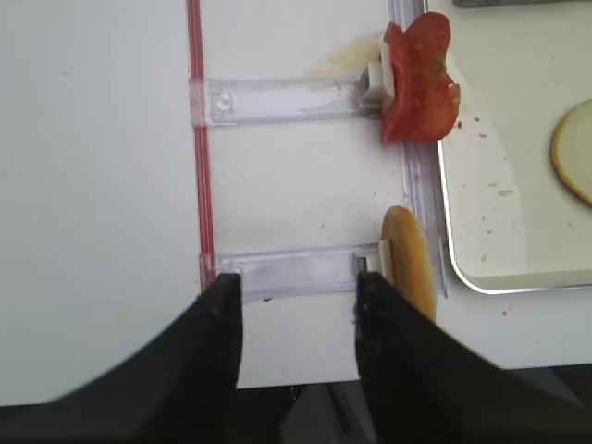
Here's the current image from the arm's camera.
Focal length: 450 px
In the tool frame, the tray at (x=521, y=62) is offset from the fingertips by 18.7 centimeters right, 3.9 centimeters up and 28.8 centimeters forward.
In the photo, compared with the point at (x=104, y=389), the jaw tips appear higher.
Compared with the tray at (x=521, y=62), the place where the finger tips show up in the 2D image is lower.
